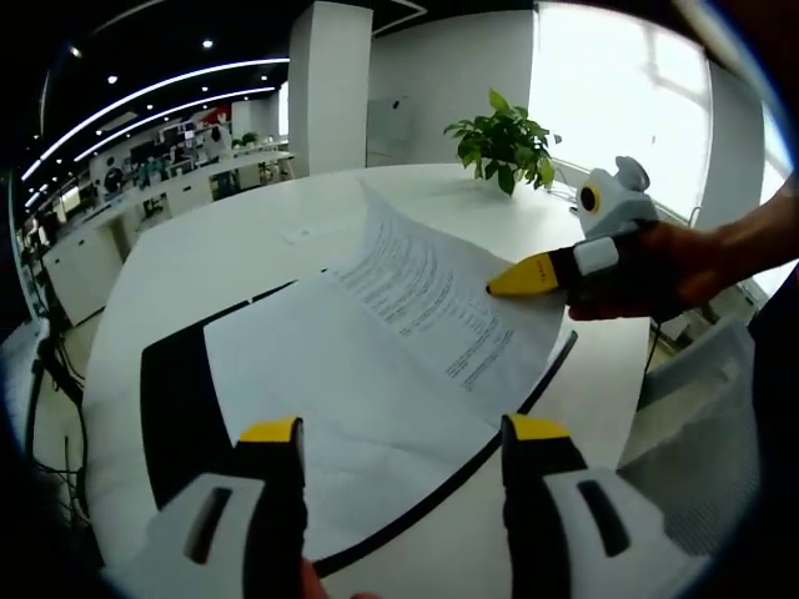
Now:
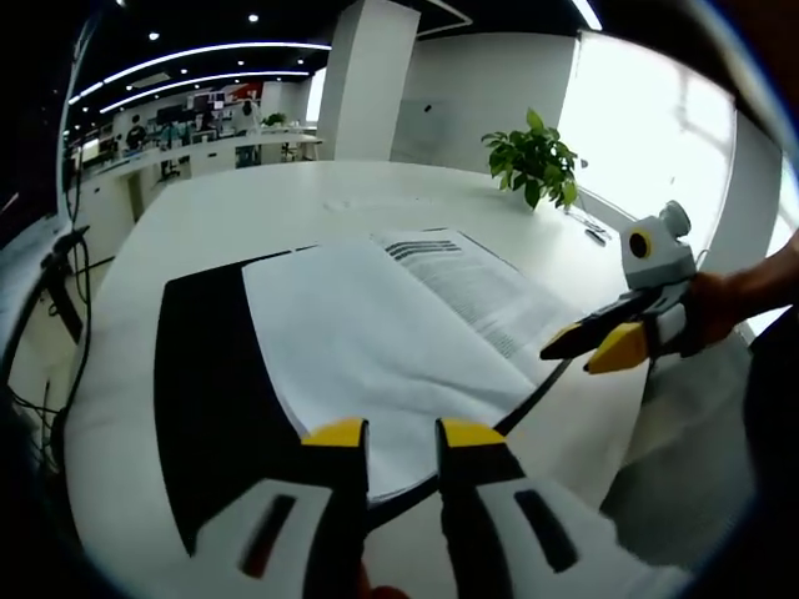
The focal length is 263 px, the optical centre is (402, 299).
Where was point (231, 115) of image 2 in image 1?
[204, 142]
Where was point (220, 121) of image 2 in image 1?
[194, 149]
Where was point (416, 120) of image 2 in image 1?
[386, 119]
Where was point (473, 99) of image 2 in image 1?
[439, 88]
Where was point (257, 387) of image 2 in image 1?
[225, 455]
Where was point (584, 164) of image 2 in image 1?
[558, 139]
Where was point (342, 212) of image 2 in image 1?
[302, 243]
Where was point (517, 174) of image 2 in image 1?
[487, 161]
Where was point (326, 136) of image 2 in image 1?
[298, 150]
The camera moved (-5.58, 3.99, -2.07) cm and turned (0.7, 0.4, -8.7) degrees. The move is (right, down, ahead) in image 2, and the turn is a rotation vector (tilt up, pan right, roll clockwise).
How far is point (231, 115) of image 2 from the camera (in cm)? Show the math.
In image 1: (204, 142)
Lens distortion: too large to triangulate
Depth by eye ≈ 281.5 cm
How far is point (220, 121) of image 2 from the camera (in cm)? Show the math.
In image 1: (194, 149)
Lens distortion: too large to triangulate
Depth by eye ≈ 279.4 cm
